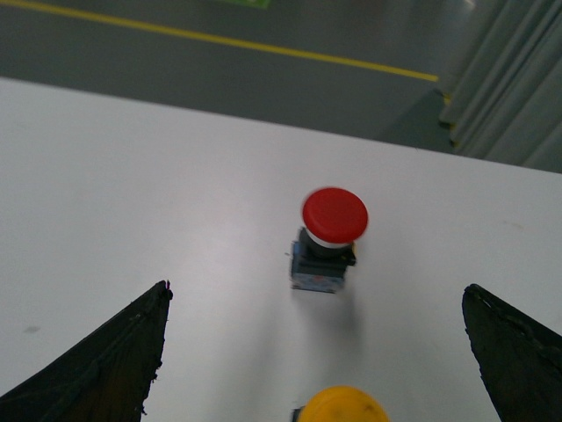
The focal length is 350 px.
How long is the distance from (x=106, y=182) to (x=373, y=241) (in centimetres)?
22.0

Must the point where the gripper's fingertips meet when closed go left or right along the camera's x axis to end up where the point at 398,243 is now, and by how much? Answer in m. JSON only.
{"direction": "right", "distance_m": 0.083}

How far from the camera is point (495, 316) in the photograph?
3.32 inches

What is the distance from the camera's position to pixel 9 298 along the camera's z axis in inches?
8.70

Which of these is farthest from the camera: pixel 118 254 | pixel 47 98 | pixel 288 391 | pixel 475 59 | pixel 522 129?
pixel 475 59

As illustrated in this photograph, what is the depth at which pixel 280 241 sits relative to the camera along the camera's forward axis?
265 millimetres

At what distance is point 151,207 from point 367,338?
18.5cm

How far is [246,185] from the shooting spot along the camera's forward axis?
11.60 inches

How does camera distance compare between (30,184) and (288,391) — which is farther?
(30,184)

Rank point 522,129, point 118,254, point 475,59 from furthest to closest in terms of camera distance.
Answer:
point 475,59 > point 522,129 > point 118,254

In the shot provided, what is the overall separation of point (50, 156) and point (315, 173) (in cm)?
22.8

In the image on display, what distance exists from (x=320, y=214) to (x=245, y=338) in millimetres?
94

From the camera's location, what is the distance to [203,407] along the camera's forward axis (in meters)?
0.194

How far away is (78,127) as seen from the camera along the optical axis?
319mm

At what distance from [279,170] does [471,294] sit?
0.747 feet

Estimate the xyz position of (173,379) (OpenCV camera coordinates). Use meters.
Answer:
(-0.063, 0.095, 0.201)

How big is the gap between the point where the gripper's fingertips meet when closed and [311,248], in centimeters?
10.9

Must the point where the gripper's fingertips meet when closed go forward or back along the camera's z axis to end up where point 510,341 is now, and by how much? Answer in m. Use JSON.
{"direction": "back", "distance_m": 0.020}

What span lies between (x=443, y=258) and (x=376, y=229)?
0.179 ft

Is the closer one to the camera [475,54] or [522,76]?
[522,76]

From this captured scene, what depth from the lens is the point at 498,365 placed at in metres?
0.085

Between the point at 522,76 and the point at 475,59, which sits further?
the point at 475,59

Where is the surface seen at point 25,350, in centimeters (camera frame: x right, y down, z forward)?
(-15.1, 7.9, 20.4)

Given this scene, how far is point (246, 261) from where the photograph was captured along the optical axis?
0.252m

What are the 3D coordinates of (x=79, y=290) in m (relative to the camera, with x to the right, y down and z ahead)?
(-0.133, 0.049, 0.228)

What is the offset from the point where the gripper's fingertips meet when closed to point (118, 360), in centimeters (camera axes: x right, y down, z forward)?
(-4.3, 0.8, -2.6)

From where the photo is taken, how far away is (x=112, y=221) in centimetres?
26.3
